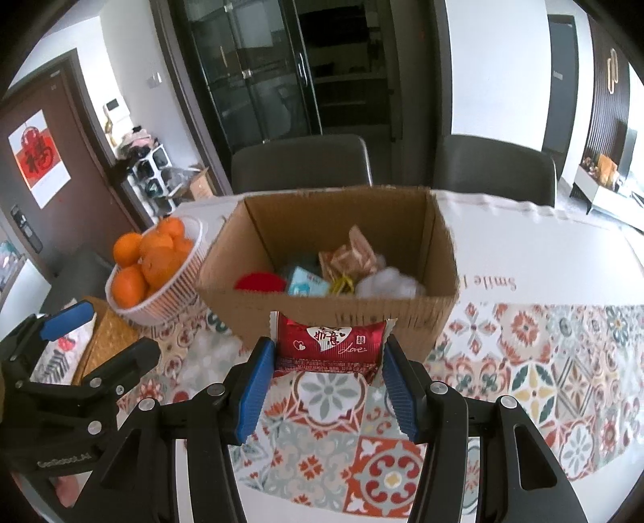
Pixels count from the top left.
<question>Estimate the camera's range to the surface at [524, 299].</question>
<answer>11.6 inches</answer>
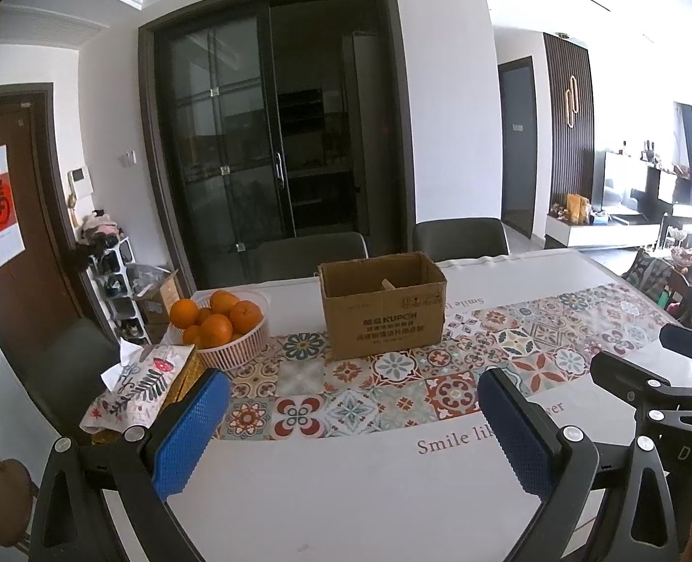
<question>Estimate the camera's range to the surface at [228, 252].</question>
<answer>73.5 inches</answer>
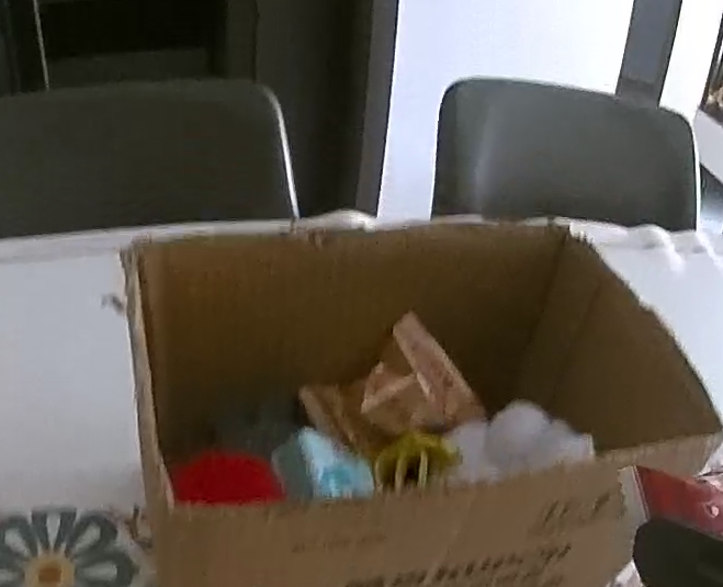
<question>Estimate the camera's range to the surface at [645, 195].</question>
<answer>29.9 inches</answer>
